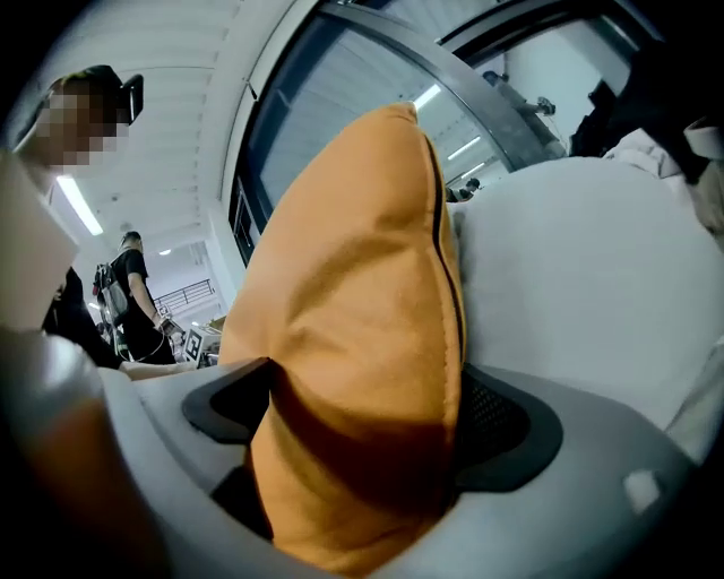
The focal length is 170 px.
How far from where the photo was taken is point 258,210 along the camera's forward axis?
1438 millimetres

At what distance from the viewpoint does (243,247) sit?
6.718 feet

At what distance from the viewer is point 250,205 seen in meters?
1.40

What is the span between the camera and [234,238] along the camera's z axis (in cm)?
201.9

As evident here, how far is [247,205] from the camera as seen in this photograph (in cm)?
140.8

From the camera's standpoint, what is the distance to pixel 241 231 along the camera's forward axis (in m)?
1.95

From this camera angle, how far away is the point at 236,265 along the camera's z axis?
1967 mm

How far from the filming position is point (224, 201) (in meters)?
1.85

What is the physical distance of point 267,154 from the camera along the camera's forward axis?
1.36 meters
